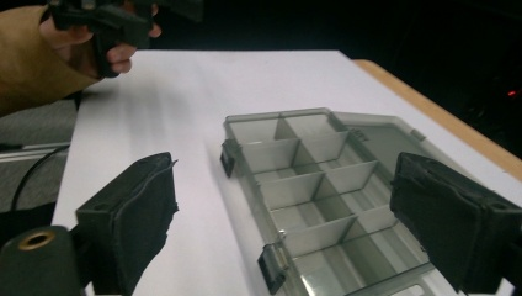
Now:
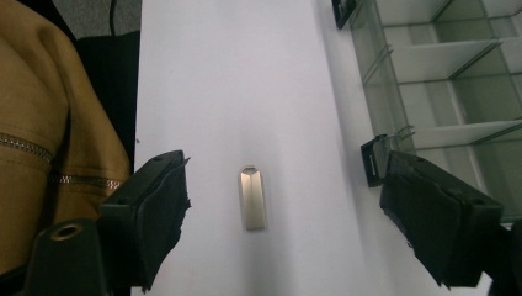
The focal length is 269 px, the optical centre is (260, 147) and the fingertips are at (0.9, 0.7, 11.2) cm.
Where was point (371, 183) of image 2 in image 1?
[271, 289]
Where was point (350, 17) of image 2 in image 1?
[234, 169]
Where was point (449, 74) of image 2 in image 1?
[310, 197]
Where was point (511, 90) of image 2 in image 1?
[342, 203]
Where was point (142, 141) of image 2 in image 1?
out of view
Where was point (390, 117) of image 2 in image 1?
[269, 230]
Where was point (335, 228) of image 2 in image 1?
out of view
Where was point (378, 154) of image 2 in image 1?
[268, 263]
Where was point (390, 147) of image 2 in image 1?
[274, 254]
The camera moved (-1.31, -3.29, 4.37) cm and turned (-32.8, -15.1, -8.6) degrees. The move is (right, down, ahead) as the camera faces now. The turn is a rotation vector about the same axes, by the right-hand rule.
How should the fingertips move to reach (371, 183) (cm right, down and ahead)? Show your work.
Match in image 1: (271, 289)
Lens distortion: small
Without the rotation = (271, 289) rotated by (32.8, 15.1, 8.6) degrees = (332, 131)
Disparity in y = 131 - 183 = -52 px
Pixels from centre = 131 - 147 = -16 px
Depth = (focal length × move down - pixels from centre × move ahead) / disparity = (269 × (-3.29) - (-16) × 4.37) / (-52) = (-885.01 - (-69.92)) / (-52) = -815.09 / (-52) = 15.7 cm
Right of the camera = (x - centre x) × depth / focal length = (371 - 260) × 15.7 / 269 = 6.5 cm
Down from the camera = (y - centre y) × depth / focal length = (183 - 147) × 15.7 / 269 = 2.1 cm
Offset = (right, down, depth) - fingertips = (6.5, 2.1, 15.7) - (0.9, 0.7, 11.2) = (5.6, 1.4, 4.5) cm
Would closing now pinch that exact spot? no
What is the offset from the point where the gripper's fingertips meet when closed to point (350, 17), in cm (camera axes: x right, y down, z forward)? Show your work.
Match in image 1: (234, 169)
Lens distortion: small
Without the rotation = (234, 169) rotated by (32.8, 15.1, 8.6) degrees = (318, 3)
Disparity in x = 318 - 350 = -32 px
Pixels from centre = 318 - 260 = 58 px
Depth = (focal length × move right - pixels from centre × move ahead) / disparity = (269 × (-1.31) - 58 × 4.37) / (-32) = (-352.39 - 253.46) / (-32) = -605.85 / (-32) = 18.9 cm
Right of the camera = (x - centre x) × depth / focal length = (350 - 260) × 18.9 / 269 = 6.3 cm
Down from the camera = (y - centre y) × depth / focal length = (17 - 147) × 18.9 / 269 = -9.1 cm
Offset = (right, down, depth) - fingertips = (6.3, -9.1, 18.9) - (0.9, 0.7, 11.2) = (5.4, -9.8, 7.7) cm
Would closing now pinch that exact spot? no
